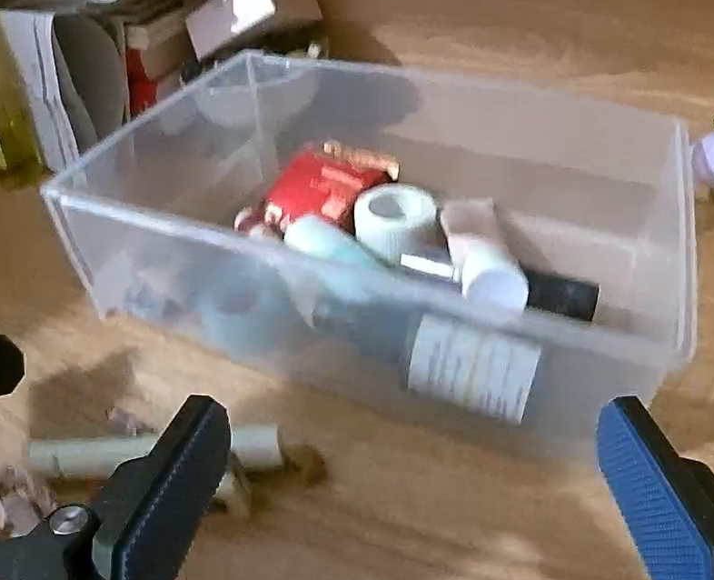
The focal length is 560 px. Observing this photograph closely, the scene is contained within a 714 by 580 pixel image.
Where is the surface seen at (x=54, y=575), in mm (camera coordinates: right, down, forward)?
(-42, 39, 62)

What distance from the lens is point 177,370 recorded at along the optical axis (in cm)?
24.4

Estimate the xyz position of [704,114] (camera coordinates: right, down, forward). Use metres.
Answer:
(0.235, -0.119, 0.316)

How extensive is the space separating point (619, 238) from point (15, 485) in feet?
1.03

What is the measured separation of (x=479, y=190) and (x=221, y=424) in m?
0.23

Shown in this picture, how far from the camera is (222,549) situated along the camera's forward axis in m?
0.18

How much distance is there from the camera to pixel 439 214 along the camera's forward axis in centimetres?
27.0

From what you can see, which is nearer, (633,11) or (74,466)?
(74,466)

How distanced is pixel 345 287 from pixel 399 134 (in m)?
0.16

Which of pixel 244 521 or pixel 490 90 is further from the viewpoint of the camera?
pixel 490 90

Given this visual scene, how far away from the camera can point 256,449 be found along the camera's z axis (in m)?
0.19

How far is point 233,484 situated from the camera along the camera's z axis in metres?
0.18

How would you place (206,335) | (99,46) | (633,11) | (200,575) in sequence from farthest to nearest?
1. (99,46)
2. (633,11)
3. (206,335)
4. (200,575)

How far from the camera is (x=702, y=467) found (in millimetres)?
82

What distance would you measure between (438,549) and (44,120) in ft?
1.25

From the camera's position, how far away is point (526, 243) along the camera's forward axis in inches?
11.32

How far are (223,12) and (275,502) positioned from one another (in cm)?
30.8

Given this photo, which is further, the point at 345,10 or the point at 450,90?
the point at 345,10

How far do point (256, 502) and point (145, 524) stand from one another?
0.12 meters

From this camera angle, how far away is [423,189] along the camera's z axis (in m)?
0.33

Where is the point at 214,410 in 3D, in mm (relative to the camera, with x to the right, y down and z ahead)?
(-30, 25, 112)

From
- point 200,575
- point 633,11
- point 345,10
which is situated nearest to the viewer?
point 200,575

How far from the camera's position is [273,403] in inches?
8.91
